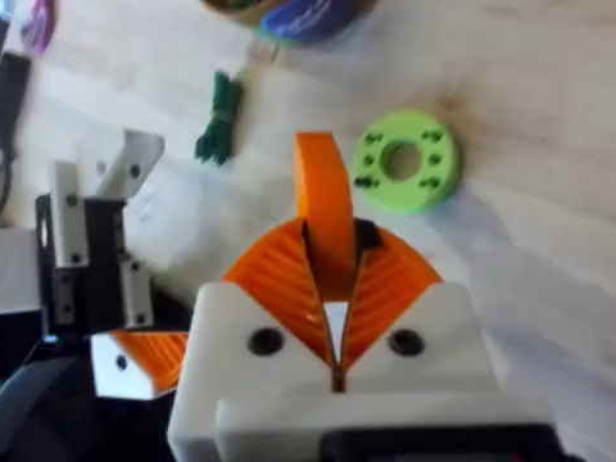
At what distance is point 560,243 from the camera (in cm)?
33.0

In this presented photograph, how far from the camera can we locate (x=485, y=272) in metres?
0.356

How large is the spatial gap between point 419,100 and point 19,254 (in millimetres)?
327

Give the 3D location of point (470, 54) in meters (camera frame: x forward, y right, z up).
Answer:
(0.387, 0.136, 0.148)

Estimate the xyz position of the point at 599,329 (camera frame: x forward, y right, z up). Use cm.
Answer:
(31.0, 19.7, -6.6)

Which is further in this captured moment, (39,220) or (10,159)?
(10,159)

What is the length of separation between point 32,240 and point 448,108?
1.082ft

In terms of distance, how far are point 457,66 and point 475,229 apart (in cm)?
14.1

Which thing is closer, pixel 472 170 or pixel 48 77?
pixel 472 170

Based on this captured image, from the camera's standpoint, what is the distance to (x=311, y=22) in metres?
0.423

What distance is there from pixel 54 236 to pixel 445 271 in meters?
0.286

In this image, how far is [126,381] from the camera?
12.03 inches

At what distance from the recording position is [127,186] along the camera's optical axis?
33.7 centimetres

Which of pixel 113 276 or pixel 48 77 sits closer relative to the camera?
pixel 113 276

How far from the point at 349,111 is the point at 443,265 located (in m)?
0.172

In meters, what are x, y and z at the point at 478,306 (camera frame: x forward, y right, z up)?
(0.357, 0.131, -0.058)

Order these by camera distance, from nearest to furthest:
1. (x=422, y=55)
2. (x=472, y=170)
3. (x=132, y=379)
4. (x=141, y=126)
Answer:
1. (x=132, y=379)
2. (x=472, y=170)
3. (x=422, y=55)
4. (x=141, y=126)

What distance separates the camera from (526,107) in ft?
1.169

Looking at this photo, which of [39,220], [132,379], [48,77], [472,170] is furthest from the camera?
[48,77]

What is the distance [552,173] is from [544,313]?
10.3cm

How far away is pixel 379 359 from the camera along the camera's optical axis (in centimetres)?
12.3

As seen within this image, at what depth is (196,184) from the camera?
54.4cm

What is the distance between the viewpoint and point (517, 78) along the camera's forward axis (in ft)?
1.192
